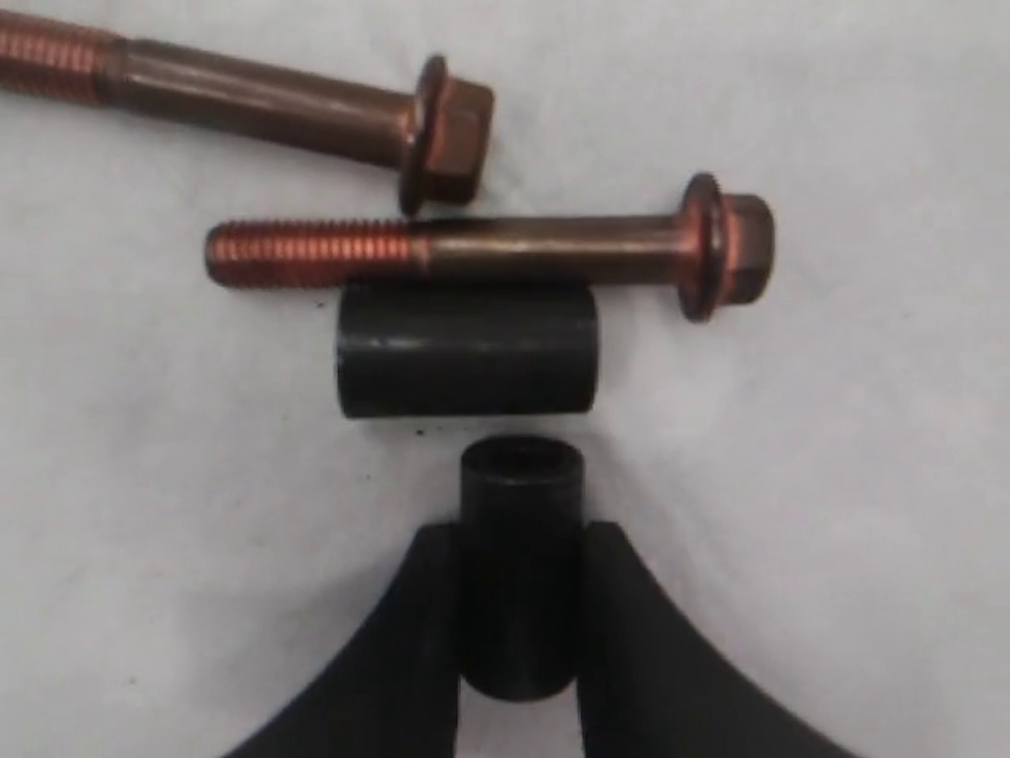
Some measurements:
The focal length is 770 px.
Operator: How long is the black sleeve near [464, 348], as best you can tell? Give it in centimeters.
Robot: 3.5 centimeters
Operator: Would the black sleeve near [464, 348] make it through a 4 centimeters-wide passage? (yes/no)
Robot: yes
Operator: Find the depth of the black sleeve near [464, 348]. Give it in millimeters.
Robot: 102 millimeters
